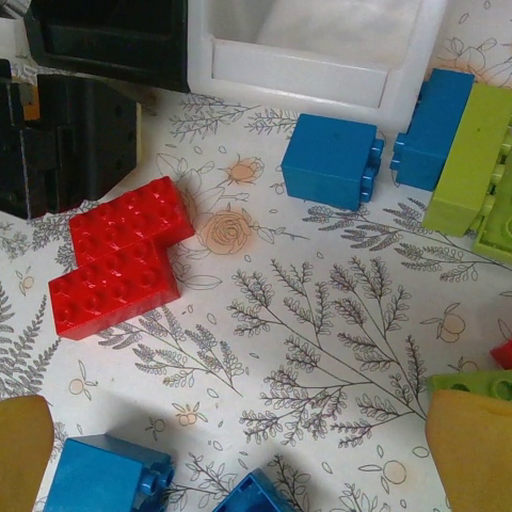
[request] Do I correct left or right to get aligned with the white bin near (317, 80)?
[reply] right
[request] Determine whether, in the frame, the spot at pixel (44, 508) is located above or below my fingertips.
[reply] below
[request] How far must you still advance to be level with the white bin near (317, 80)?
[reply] 15.6 centimetres
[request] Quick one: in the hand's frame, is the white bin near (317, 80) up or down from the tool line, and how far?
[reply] up by 6.3 centimetres
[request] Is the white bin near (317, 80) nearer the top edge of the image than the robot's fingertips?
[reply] yes
